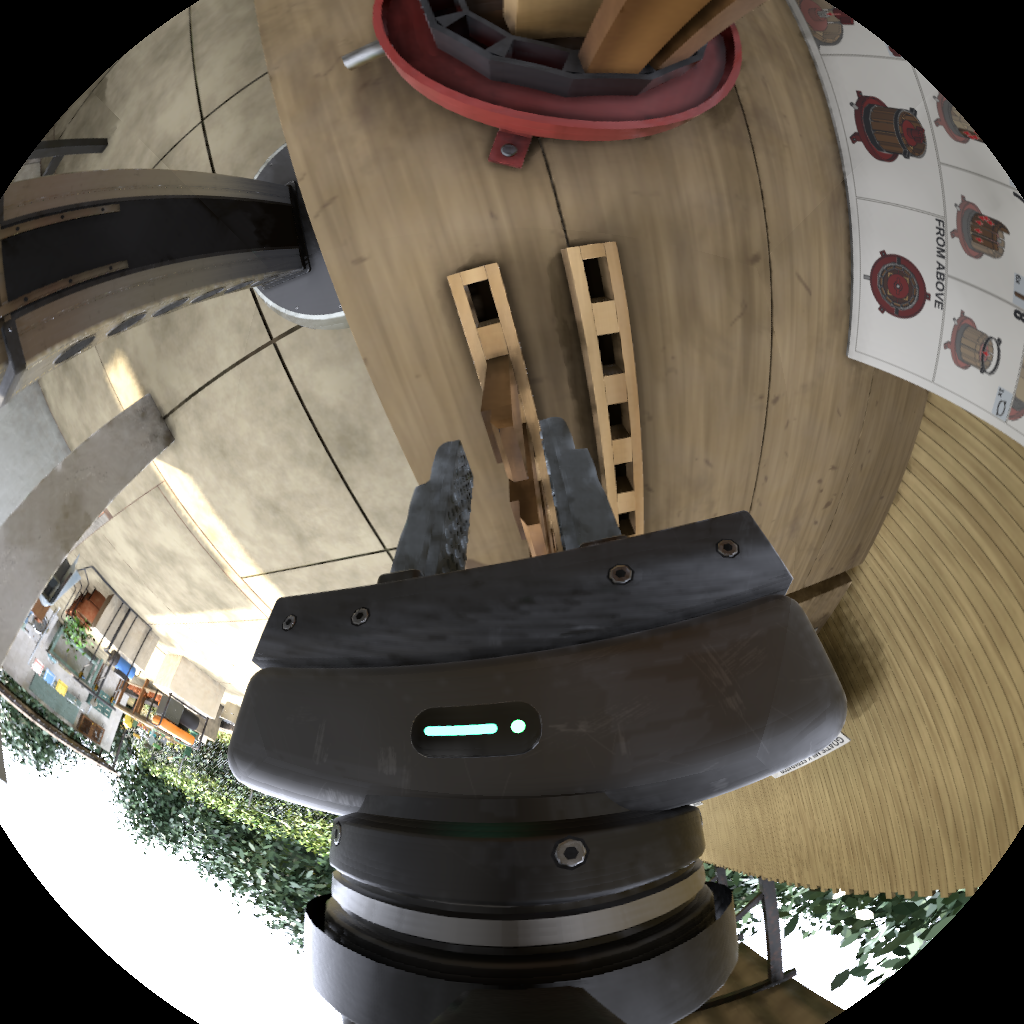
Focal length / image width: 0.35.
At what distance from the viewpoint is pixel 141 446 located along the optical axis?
85.7 cm

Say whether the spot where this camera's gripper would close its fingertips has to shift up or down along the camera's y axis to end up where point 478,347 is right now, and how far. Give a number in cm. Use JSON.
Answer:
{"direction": "up", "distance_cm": 8.0}

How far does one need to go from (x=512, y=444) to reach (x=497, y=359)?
0.344 ft

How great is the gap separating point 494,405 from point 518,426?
1.7 cm

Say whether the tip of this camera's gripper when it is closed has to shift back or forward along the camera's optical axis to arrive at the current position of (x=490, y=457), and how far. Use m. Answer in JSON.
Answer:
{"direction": "forward", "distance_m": 0.147}

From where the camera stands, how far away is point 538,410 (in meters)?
0.272

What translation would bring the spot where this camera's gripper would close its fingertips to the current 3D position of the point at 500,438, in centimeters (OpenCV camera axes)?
(-0.2, -0.3, -0.8)

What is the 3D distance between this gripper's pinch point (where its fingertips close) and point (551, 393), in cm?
13.4

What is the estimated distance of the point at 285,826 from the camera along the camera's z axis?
10.981 feet

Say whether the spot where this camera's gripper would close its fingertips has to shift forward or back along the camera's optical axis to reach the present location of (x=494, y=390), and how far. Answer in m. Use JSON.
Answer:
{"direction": "forward", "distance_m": 0.022}

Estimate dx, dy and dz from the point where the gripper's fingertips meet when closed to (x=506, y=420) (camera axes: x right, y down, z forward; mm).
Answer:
(1, -10, -9)

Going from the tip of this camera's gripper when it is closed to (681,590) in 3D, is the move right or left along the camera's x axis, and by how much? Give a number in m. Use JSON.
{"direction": "right", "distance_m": 0.031}

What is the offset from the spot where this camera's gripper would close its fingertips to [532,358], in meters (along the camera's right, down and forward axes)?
(0.018, -0.085, 0.095)

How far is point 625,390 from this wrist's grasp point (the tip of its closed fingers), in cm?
13.4

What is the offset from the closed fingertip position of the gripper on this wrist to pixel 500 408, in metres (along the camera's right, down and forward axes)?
(-0.002, -0.018, 0.002)

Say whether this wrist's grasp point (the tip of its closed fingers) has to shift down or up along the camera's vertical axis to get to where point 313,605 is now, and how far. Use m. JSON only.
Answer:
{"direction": "down", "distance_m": 0.047}

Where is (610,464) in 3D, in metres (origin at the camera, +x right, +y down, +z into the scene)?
(0.078, -0.037, 0.276)

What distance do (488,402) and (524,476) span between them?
4.0 cm

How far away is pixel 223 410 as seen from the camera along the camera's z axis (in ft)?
3.281

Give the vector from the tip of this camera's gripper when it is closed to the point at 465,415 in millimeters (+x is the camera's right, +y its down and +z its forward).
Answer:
(-33, -49, 123)
